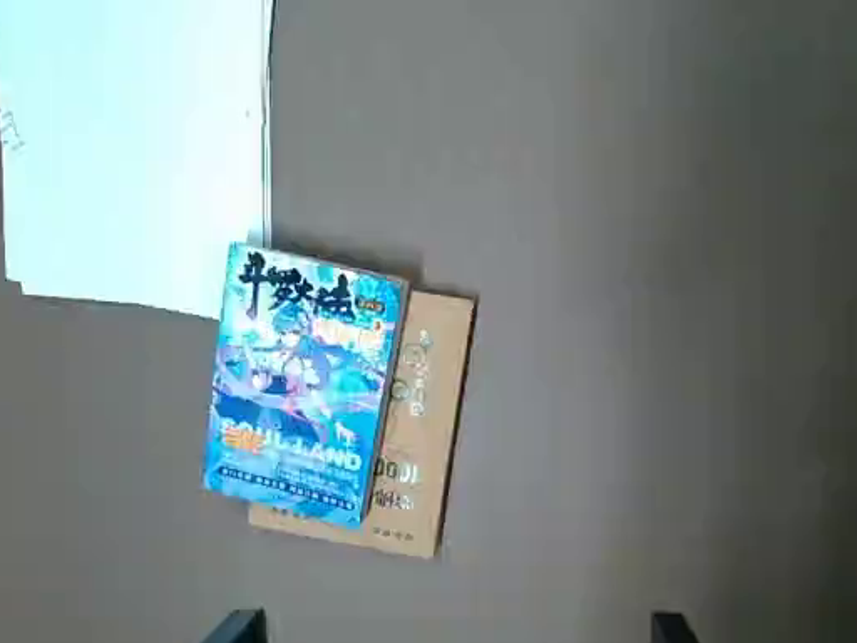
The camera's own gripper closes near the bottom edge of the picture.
The straight-line distance between the gripper tips and the book located at (310, 327) is 15.9 inches.
